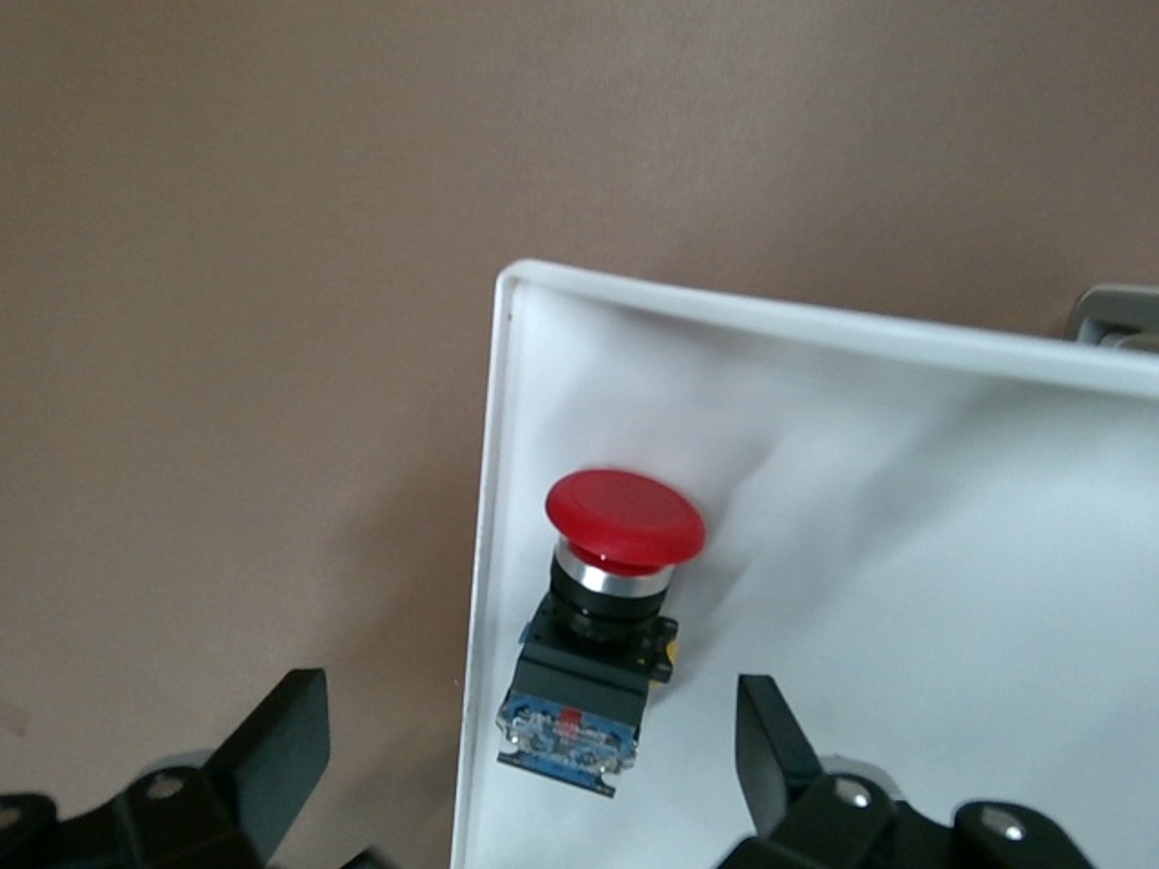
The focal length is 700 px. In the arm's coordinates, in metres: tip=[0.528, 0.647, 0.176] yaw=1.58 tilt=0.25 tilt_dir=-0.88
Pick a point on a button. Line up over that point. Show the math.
Button: pixel (607, 625)
Going straight down, the gripper lands at: (547, 669)
Gap right in the image ~ 0.013 m
Gap up in the image ~ 0.009 m
Image right, in the arm's axes = (cos(yaw), sin(yaw)) = (cos(1.58), sin(1.58)) = (-0.009, 1.000)
Image up, in the arm's axes = (-sin(yaw), cos(yaw)) = (-1.000, -0.009)
Move = gap right * image right + gap up * image up = 0.013 * (-0.009, 1.000) + 0.009 * (-1.000, -0.009) = (-0.009, 0.013) m
New position = tip + move = (0.528, 0.647) + (-0.009, 0.013) = (0.519, 0.660) m
Distance to move = sqrt((-0.009)**2 + 0.013**2) = 0.016 m
Already lined up (within 0.02 m)? 0.016 < 0.02, so yes
